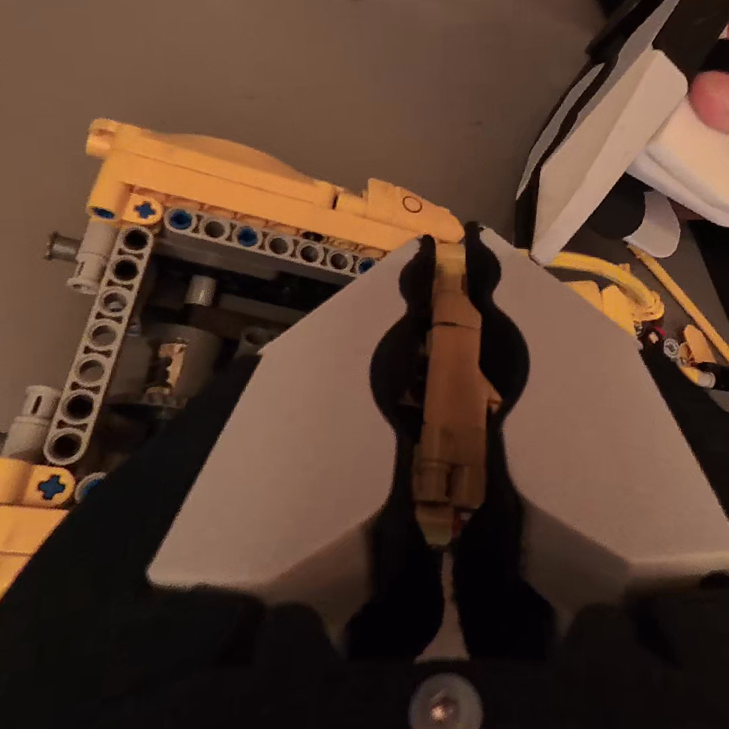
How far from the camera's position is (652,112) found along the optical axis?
14.2 centimetres

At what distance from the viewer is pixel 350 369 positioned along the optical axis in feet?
0.308

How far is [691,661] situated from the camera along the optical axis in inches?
2.22

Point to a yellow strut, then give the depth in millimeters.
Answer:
(452, 391), 145 millimeters

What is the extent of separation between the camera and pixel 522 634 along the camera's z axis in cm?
18.2

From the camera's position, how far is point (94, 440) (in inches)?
5.57

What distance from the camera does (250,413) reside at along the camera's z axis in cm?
8.9

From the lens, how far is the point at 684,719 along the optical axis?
50 mm

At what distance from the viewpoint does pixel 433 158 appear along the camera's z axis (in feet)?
0.768

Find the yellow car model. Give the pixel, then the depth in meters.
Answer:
(222, 189), 0.154 meters
